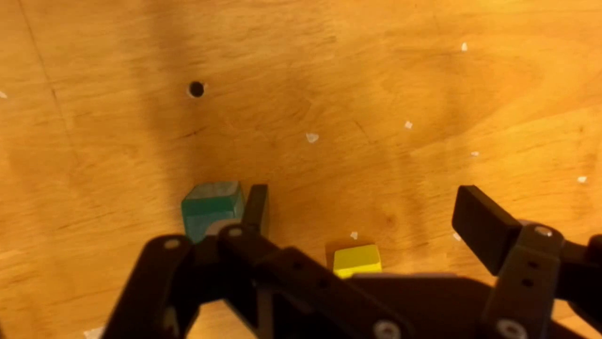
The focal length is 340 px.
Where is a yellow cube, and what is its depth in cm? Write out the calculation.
Location: (356, 259)
Opposite edges: (333, 265), (379, 257)
Apparent size = sqrt((379 - 333)^2 + (265 - 257)^2) = 47 px
Real size ≈ 3.0 cm
Depth = focal length * real size / apparent size = 340 * 3.0 / 47 = 21.7 cm
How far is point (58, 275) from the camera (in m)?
0.217
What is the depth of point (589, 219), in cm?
24.2
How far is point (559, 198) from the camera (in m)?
0.237
